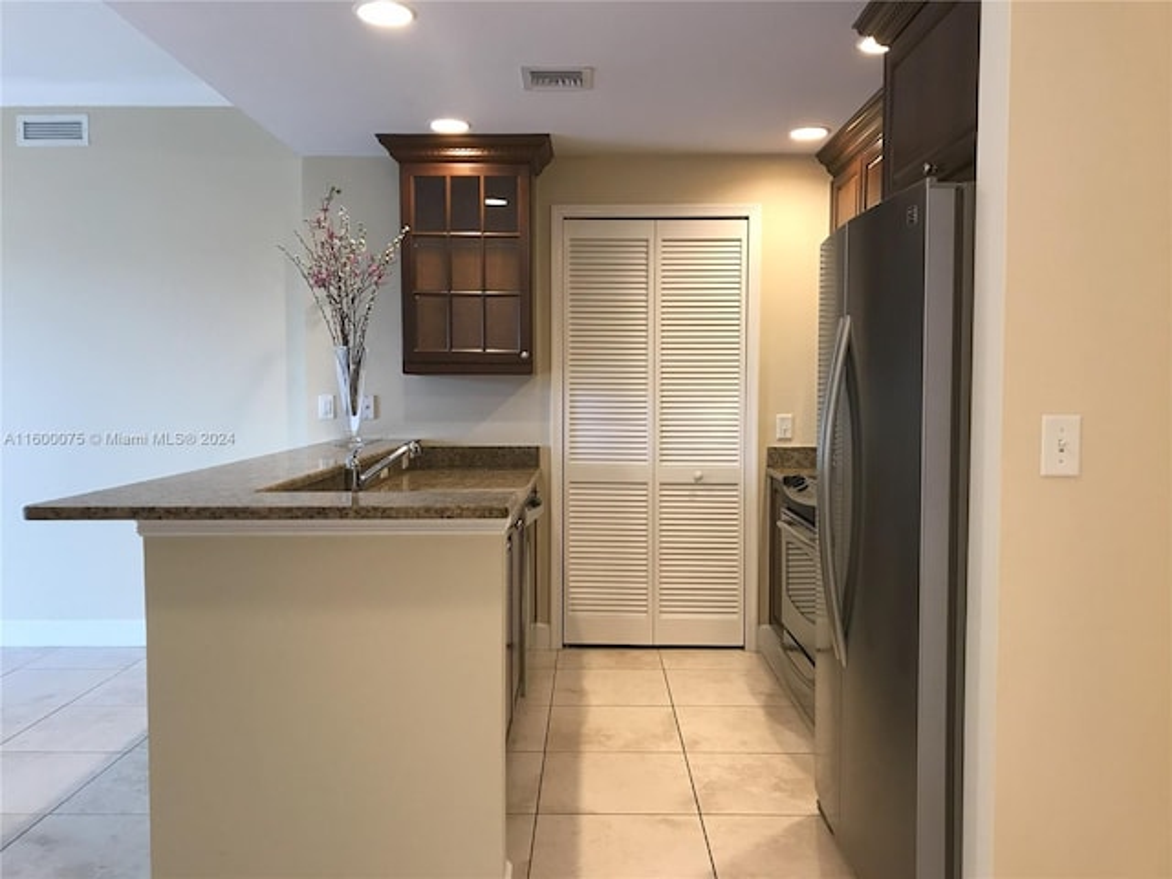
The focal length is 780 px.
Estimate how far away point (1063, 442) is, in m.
1.521
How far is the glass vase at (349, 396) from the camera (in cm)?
273.3
